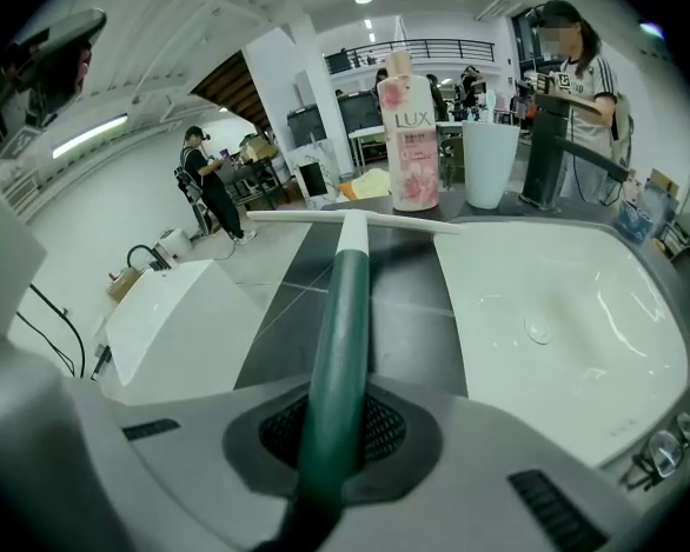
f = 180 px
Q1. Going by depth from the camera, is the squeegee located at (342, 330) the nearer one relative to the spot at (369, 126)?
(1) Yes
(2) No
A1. (1) Yes

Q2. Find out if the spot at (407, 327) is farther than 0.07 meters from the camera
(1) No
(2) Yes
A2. (2) Yes

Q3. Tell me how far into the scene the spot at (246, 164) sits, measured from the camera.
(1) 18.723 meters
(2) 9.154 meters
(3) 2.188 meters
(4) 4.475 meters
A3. (3) 2.188 meters

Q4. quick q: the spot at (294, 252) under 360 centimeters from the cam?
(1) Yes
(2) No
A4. (1) Yes

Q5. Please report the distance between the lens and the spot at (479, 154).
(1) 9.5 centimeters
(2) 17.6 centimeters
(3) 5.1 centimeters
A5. (2) 17.6 centimeters

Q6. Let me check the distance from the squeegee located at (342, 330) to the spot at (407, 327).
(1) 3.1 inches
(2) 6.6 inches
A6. (1) 3.1 inches

